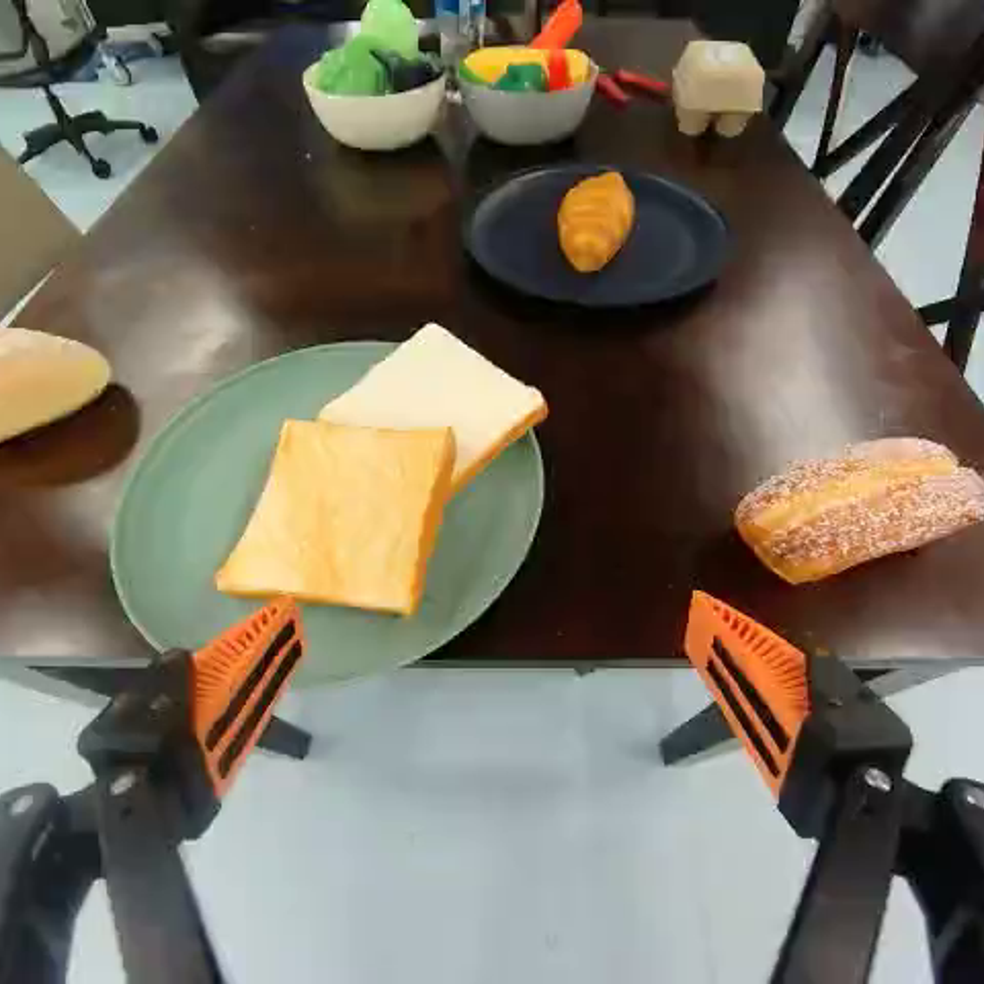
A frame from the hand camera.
Would a finger opening of 10 centimeters be too small for the croissant?
(A) No (B) Yes
(A)
Should the dark plate at (689, 259) be moved right or left so that it lands in the horizontal middle of the photo?
(A) left (B) right
(A)
Using the wrist camera's axes, express the position of the croissant at (595, 220) relative to the dark plate at (689, 259) as left/right, up/down and forward/back distances.
(A) right by 9.2 centimeters / up by 1.9 centimeters / back by 2.7 centimeters (B) left by 9.2 centimeters / up by 1.9 centimeters / back by 2.7 centimeters
(B)
